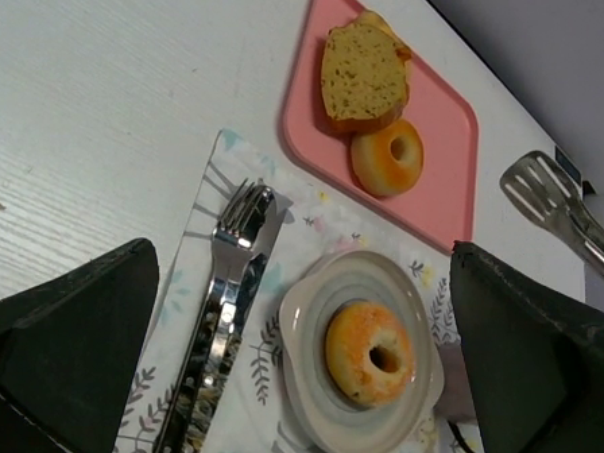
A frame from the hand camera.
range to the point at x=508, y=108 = 81.6 cm
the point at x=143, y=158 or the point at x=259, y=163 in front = The point at x=143, y=158
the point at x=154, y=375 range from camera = 37.2 cm
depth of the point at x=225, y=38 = 46.4 cm
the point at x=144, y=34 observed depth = 41.1 cm
